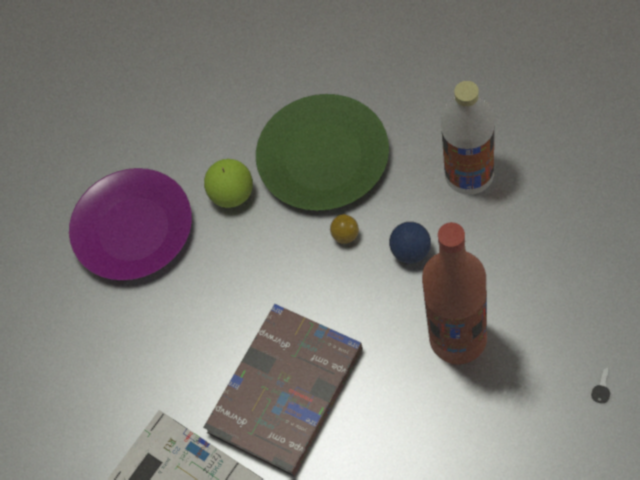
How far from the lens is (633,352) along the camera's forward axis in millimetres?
1599

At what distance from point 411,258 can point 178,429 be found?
14.87 inches

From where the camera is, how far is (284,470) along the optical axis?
158.5 cm

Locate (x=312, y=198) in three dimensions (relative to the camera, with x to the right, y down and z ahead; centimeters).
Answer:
(-1.0, -5.8, 174.3)

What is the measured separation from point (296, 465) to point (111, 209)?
0.47 metres

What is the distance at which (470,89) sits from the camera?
61.39 inches

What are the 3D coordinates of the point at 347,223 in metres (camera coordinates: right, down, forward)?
(0.037, -0.022, 1.689)

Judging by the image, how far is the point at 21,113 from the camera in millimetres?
1884

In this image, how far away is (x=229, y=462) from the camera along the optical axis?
1563 mm

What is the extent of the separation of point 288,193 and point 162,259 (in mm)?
198

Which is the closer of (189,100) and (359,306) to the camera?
(359,306)

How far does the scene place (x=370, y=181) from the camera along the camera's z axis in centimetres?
173.7

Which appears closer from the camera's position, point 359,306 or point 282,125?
point 359,306

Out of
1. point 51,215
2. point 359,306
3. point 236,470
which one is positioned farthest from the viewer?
point 51,215

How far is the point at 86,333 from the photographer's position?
1.71 meters

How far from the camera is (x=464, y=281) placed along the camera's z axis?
1.43 m

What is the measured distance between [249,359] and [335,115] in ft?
1.29
